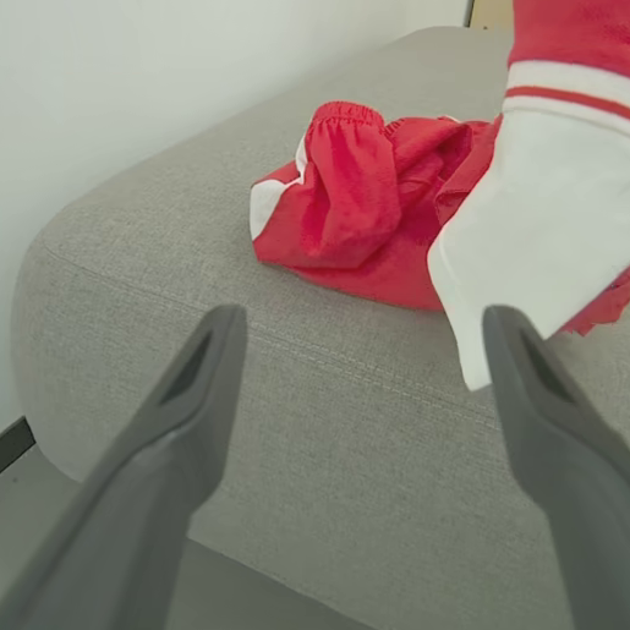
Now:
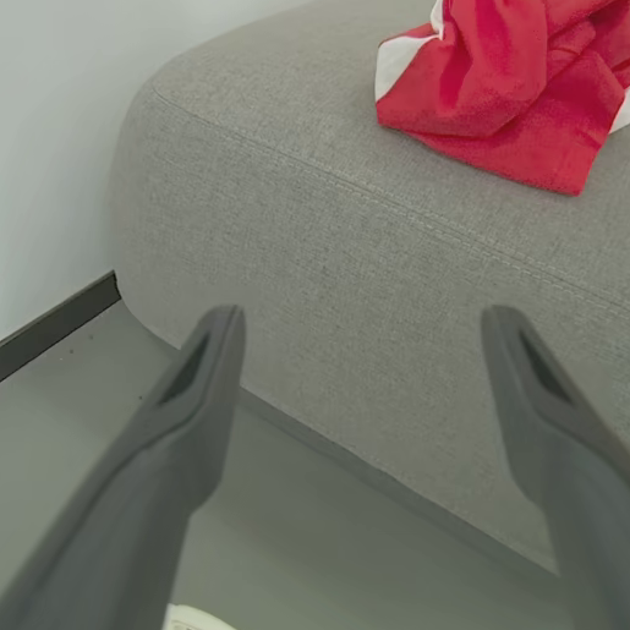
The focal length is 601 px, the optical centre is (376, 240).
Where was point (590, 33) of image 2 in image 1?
[437, 163]
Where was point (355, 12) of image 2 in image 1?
[243, 139]
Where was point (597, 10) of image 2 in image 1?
[442, 141]
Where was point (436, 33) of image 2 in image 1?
[298, 176]
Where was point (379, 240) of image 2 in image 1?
[267, 376]
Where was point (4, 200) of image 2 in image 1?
out of view
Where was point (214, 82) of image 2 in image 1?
[101, 231]
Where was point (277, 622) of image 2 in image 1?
out of view
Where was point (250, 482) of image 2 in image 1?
[184, 621]
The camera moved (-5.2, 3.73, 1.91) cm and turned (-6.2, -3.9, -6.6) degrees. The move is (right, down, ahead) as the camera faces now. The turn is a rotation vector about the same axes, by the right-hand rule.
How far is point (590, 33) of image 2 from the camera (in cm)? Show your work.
In image 1: (437, 163)
Lens distortion: small
With the camera's turn undone = (437, 163) rotated by (6.2, 3.9, 6.6) degrees = (493, 105)
Disparity in x = 493 − 590 = -97 px
Pixels from centre = 493 − 376 = 117 px
Depth = (focal length × move right − pixels from centre × move ahead) ÷ disparity = (601 × (-5.2) − 117 × 1.91) ÷ (-97) = (-3125.2 − 223.47) ÷ (-97) = -3348.67 ÷ (-97) = 34.5 cm
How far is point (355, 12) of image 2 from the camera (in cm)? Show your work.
In image 1: (243, 139)
Lens distortion: small
With the camera's turn undone = (243, 139) rotated by (6.2, 3.9, 6.6) degrees = (299, 60)
Disparity in x = 299 − 355 = -56 px
Pixels from centre = 299 − 376 = -77 px
Depth = (focal length × move right − pixels from centre × move ahead) ÷ disparity = (601 × (-5.2) − (-77) × 1.91) ÷ (-56) = (-3125.2 − (-147.07)) ÷ (-56) = -2978.13 ÷ (-56) = 53.2 cm
